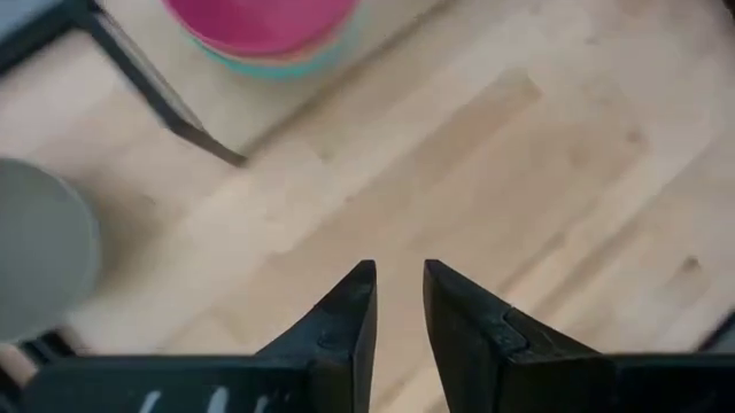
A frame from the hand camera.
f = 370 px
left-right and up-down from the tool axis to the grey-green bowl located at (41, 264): 31 cm left and 11 cm down
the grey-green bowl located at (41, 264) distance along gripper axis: 20 cm
